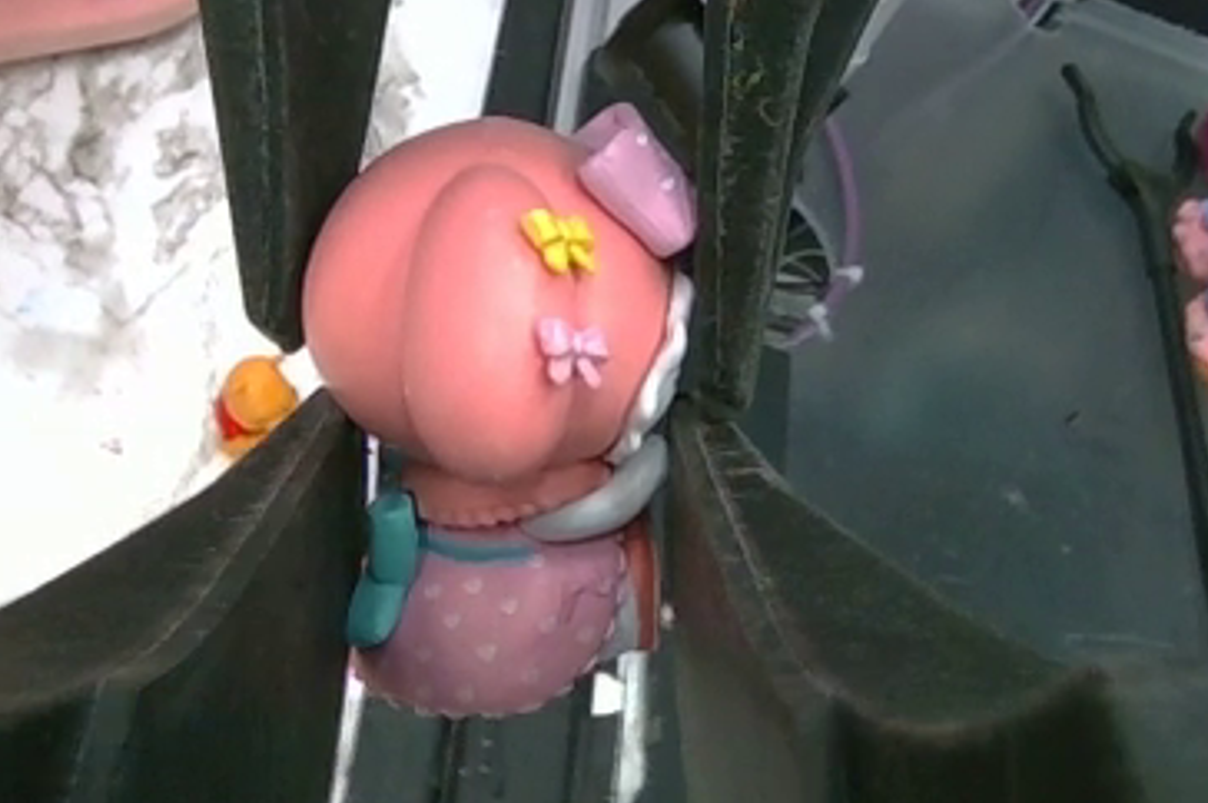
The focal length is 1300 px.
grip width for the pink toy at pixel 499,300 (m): 0.030
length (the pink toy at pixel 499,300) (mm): 58
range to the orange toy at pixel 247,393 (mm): 453
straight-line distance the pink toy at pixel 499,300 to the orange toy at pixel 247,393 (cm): 36.1
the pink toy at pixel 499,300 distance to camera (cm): 11.1
